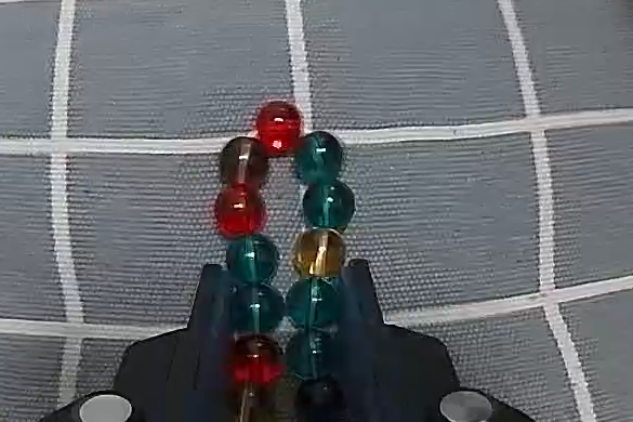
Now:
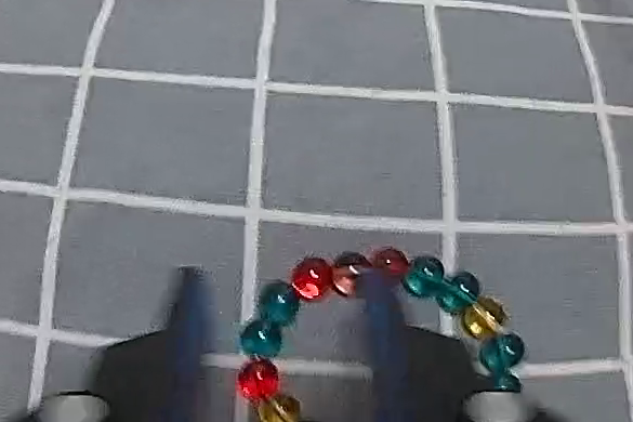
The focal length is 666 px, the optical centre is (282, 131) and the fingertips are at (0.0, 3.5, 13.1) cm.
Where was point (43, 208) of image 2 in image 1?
out of view
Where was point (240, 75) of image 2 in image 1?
out of view
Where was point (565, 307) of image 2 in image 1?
[462, 231]
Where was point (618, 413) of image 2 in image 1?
[553, 372]
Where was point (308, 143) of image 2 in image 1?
[126, 54]
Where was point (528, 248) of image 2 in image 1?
[409, 159]
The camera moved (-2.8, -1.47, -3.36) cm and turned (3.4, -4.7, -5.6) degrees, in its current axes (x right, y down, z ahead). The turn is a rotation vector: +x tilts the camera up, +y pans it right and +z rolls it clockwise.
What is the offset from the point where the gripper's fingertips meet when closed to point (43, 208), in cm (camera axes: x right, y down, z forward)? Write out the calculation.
In image 1: out of view, so can't triangulate
Depth by eye ~ 16.5 cm
Right of the camera ~ -6.2 cm
Down from the camera ~ 2.0 cm
Offset = (right, down, depth) - fingertips = (-6.2, 2.0, 16.5) - (0.0, 3.5, 13.1) = (-6.2, -1.5, 3.4) cm
Is that point where the fingertips would close? no
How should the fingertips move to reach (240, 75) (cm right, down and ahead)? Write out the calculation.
In image 1: out of view, so can't triangulate
Depth by eye ~ 18.6 cm
Right of the camera = (x - centre x) * depth / focal length = (240 - 282) * 18.6 / 666 = -1.2 cm
Down from the camera = (y - centre y) * depth / focal length = (75 - 131) * 18.6 / 666 = -1.6 cm
Offset = (right, down, depth) - fingertips = (-1.2, -1.6, 18.6) - (0.0, 3.5, 13.1) = (-1.2, -5.1, 5.5) cm
Is that point where the fingertips would close? no
